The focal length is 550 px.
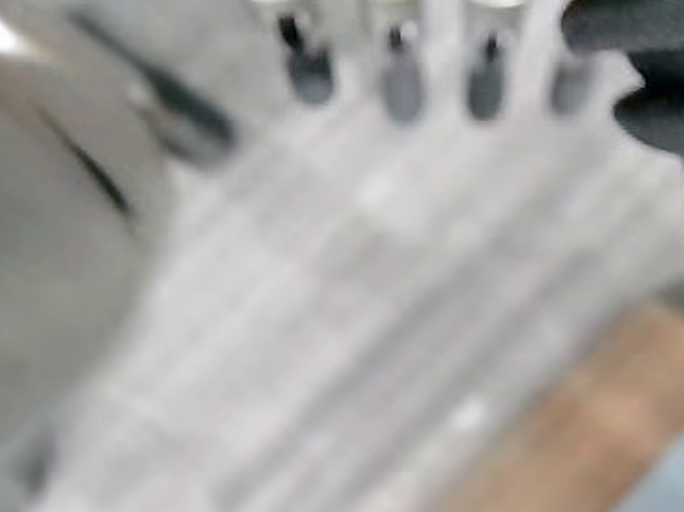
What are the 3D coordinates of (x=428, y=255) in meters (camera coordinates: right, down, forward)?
(0.100, -0.001, 0.623)

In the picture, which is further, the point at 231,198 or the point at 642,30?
the point at 231,198

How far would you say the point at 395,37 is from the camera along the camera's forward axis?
0.128 m

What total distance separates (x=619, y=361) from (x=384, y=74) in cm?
52.9

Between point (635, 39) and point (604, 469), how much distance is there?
1.800 feet

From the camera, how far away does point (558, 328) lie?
668 millimetres

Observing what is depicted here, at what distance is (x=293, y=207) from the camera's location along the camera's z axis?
1.940 feet

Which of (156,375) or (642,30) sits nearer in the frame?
(642,30)

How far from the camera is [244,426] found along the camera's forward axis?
64.6 centimetres

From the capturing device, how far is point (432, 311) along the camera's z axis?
2.100 feet

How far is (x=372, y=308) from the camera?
63.0 cm

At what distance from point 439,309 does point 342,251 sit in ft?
0.446

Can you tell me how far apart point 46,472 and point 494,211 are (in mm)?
550

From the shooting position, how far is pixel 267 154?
0.574m

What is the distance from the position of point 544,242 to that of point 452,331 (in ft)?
0.504

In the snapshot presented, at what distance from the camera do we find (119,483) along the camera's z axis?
64.5cm

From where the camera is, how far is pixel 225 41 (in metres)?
0.539

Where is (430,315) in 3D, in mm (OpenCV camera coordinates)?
(105, 69, 641)

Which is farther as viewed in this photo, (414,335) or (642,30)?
(414,335)

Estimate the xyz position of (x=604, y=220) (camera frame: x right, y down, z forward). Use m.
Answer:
(0.322, -0.043, 0.640)

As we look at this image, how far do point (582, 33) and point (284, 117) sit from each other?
20.45 inches
